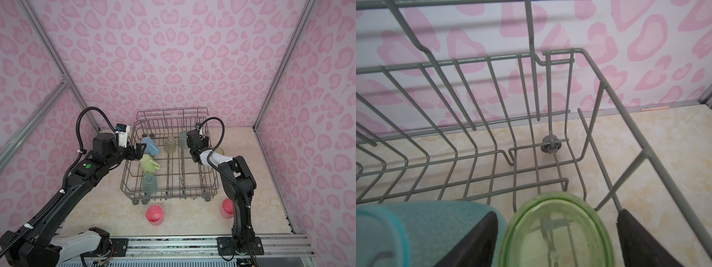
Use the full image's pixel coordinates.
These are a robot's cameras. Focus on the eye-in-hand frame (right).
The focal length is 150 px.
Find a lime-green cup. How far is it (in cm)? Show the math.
Location: (556, 236)
Opposite edges: (506, 229), (606, 229)
Size in the image = 606 - 506 = 100 px
Physical size ≈ 5.8 cm
Distance = focal length × physical size / size in the image = 150 × 5.8 / 100 = 8.7 cm
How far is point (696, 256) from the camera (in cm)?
19.1
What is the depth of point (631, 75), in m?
0.317
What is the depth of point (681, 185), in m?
0.246
